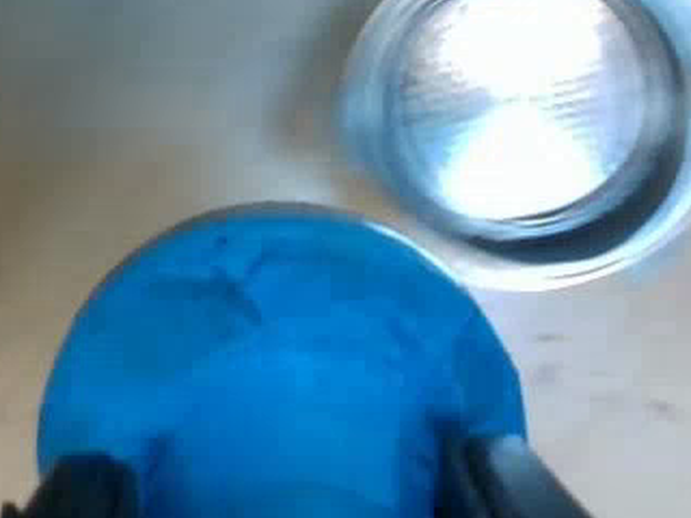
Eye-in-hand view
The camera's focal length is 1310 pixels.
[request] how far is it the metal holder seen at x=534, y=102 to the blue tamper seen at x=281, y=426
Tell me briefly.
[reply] About 130 mm apart.
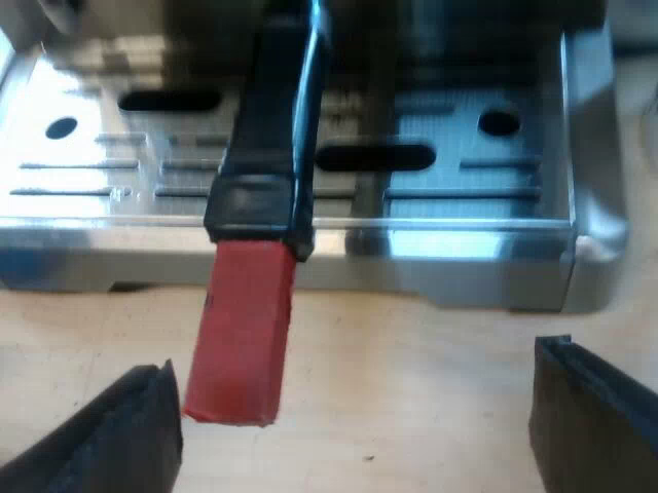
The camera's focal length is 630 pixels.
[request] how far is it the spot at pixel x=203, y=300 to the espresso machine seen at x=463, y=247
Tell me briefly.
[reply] About 147 mm apart.
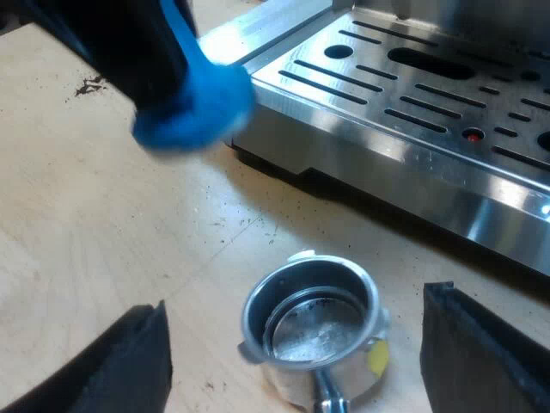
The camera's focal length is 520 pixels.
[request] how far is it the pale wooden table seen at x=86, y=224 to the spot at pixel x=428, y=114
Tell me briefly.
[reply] About 216 mm apart.
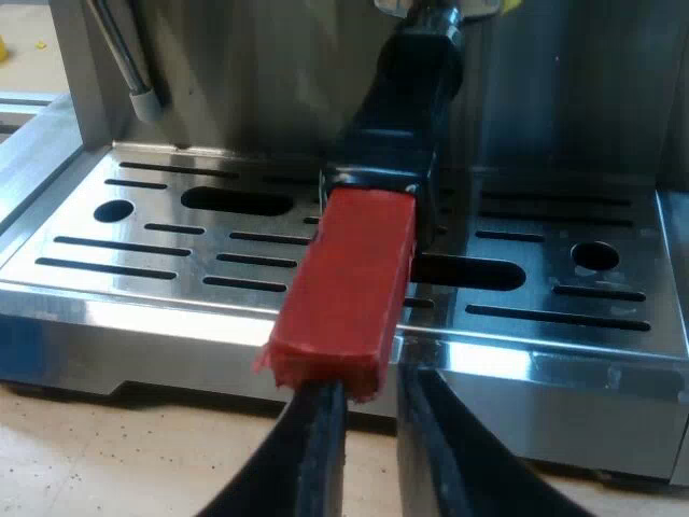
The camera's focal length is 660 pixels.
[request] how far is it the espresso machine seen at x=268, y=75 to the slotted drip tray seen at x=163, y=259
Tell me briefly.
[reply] About 105 mm apart.
